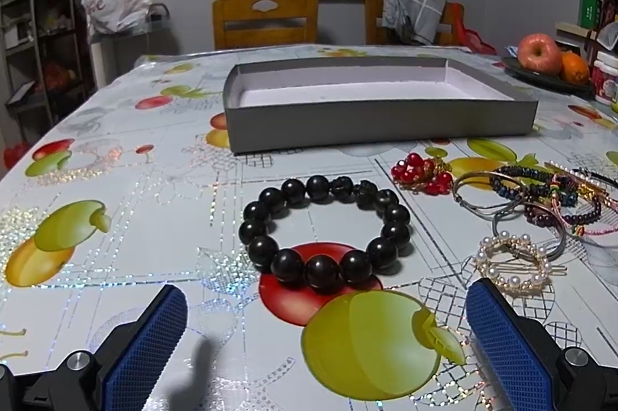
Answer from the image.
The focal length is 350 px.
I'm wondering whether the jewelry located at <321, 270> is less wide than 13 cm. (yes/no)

Yes.

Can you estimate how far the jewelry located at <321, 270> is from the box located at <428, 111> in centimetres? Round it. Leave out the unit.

18

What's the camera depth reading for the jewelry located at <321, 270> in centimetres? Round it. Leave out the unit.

14

